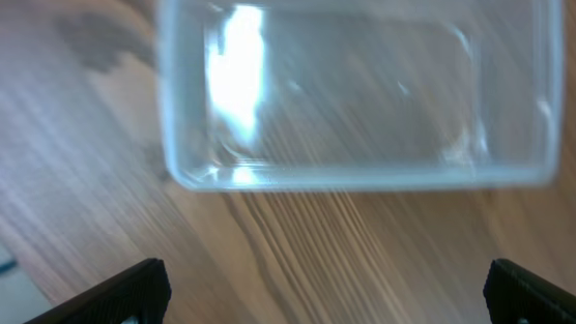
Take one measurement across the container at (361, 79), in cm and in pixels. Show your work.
Real span ≈ 45.0 cm
Opposite edges: (162, 79), (562, 79)
Span in pixels = 562 − 162 = 400 px
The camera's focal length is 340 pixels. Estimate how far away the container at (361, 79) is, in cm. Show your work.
Depth = focal length × real span / span in pixels = 340 × 45.0 / 400 = 38.2 cm
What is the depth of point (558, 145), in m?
0.404
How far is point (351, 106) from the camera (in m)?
0.357
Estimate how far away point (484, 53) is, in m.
0.383
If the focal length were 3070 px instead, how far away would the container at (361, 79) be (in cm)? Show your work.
Depth = focal length × real span / span in pixels = 3070 × 45.0 / 400 = 345.4 cm
